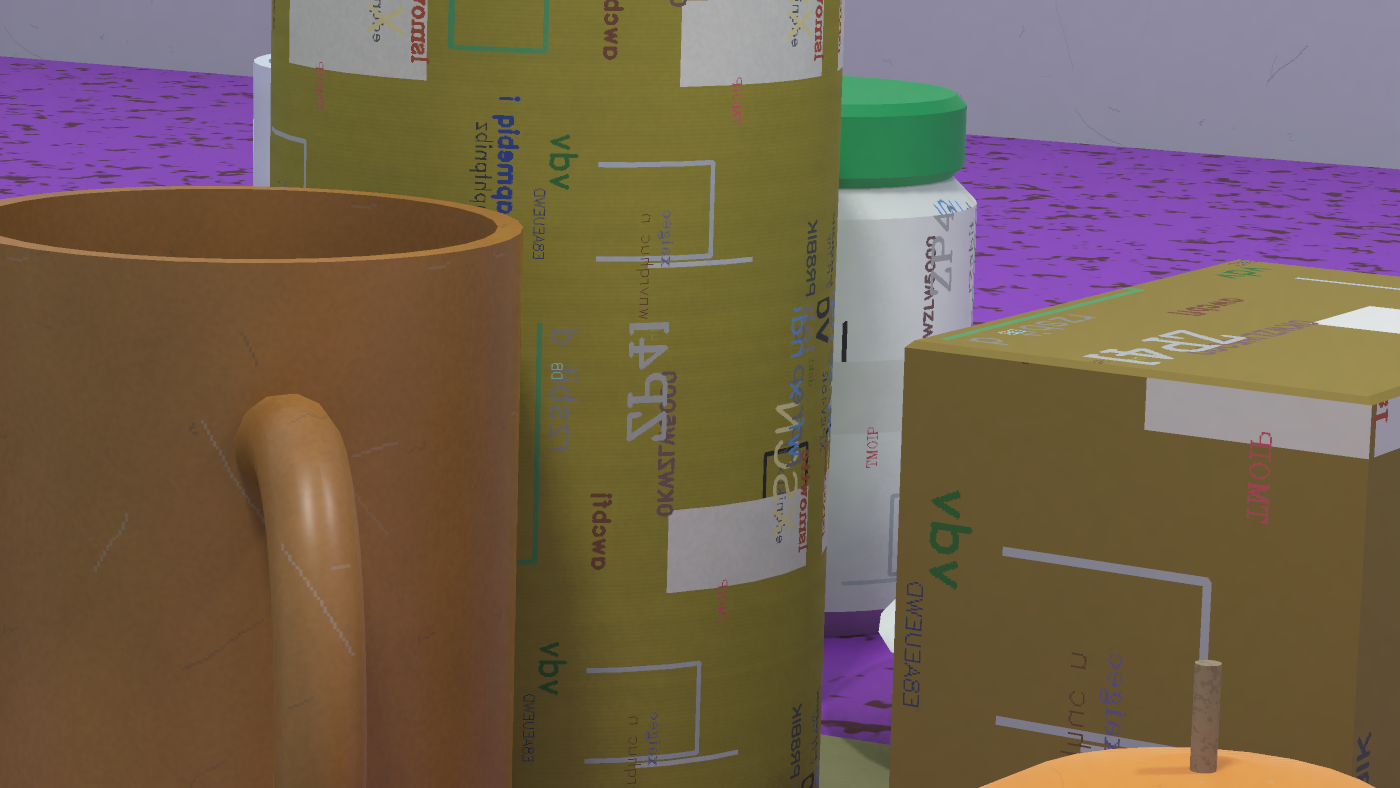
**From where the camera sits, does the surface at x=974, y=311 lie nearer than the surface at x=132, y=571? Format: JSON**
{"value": false}

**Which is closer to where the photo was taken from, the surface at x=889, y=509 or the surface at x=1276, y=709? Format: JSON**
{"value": "surface at x=1276, y=709"}

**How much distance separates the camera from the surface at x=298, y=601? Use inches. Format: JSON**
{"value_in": 17.3}

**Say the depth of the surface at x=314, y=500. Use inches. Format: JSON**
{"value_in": 17.4}

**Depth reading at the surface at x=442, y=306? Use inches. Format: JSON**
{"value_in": 18.8}

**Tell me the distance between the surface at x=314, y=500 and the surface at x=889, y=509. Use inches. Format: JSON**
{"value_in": 12.8}

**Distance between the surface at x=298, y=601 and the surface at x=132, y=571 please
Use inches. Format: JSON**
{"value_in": 1.5}

